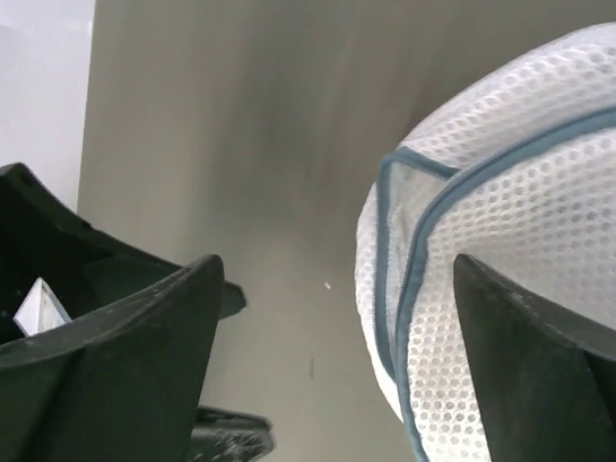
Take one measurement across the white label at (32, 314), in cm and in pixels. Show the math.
Real size ≈ 1.9 cm
Edges: (18, 324), (56, 298)
Size in pixels = sqrt((56 - 18)^2 + (324 - 298)^2) = 46 px
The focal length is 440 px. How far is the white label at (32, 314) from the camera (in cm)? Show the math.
Distance from the camera = focal length * real size / size in pixels = 440 * 1.9 / 46 = 18.2 cm
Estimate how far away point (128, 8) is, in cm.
33.7
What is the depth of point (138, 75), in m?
0.343
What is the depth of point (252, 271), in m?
0.294
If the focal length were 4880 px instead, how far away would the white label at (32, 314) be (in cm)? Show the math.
Distance from the camera = focal length * real size / size in pixels = 4880 * 1.9 / 46 = 201.6 cm
